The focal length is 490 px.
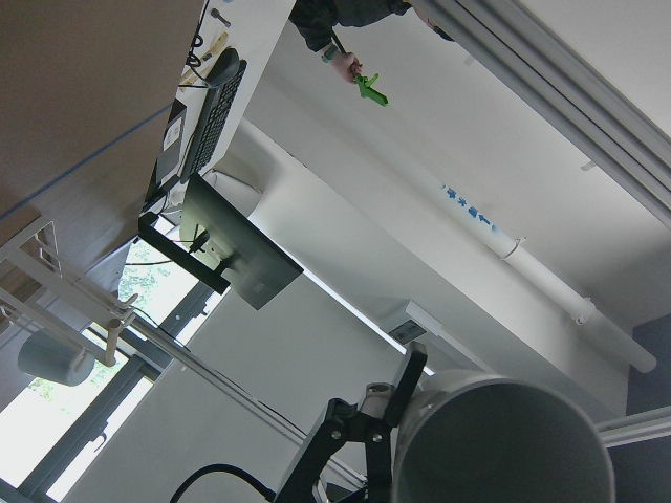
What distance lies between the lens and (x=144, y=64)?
2.005 ft

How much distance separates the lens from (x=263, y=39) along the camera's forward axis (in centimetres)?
128.0

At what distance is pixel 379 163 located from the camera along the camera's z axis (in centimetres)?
263.7

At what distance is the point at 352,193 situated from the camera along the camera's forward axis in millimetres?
2485

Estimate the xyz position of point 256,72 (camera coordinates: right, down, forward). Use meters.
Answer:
(-0.234, -0.533, 1.430)

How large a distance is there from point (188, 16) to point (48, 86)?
221mm

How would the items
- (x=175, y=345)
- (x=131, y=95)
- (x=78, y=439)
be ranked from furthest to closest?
(x=78, y=439)
(x=175, y=345)
(x=131, y=95)

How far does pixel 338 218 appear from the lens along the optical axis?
2.577m

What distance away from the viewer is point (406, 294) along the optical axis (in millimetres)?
2744

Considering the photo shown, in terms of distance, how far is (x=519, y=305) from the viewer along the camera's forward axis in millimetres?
2660

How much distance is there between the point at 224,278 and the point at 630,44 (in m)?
2.035

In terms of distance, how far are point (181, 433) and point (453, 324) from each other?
60.11 inches

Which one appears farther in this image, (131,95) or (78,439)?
(78,439)

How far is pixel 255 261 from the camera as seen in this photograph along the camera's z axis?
3.775 feet

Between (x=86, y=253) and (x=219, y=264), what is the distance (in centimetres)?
39.9

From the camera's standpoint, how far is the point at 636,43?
2.121m

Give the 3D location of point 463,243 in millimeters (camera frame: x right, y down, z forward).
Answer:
(699, -58, 2666)

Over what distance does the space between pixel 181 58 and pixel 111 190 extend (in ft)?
0.831

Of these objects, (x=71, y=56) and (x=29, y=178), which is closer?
(x=71, y=56)

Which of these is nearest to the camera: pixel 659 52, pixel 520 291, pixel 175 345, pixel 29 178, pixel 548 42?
pixel 548 42

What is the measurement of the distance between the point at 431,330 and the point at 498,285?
440 mm

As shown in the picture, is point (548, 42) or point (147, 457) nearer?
point (548, 42)

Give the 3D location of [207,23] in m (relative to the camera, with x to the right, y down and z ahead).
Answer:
(-0.248, -0.444, 0.936)
